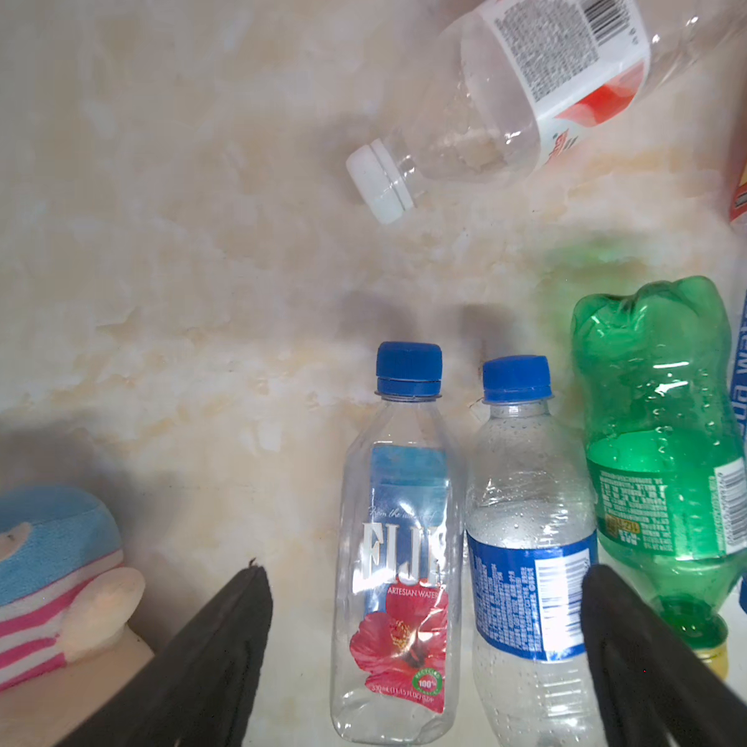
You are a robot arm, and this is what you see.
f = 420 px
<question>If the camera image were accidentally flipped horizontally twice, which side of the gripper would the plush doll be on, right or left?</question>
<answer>left</answer>
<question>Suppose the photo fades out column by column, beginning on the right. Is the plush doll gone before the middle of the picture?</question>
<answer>no</answer>
